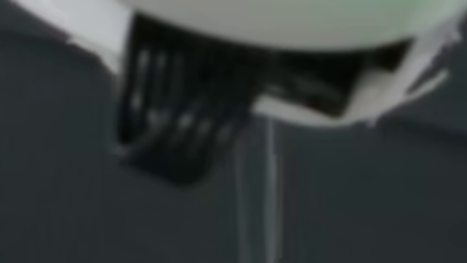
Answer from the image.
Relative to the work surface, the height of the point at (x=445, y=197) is 0.00 m.
